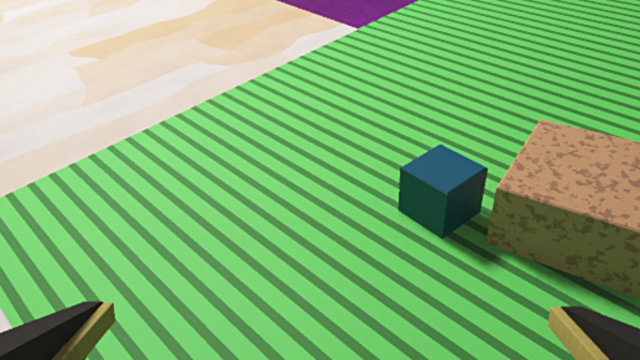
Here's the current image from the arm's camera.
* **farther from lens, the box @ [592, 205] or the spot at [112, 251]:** the spot at [112, 251]
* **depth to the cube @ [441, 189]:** 25.1 centimeters
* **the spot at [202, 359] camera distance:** 22.0 centimeters
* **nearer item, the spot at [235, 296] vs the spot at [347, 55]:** the spot at [235, 296]
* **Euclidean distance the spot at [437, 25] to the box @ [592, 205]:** 29.8 centimeters
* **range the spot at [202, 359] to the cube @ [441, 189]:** 13.3 centimeters
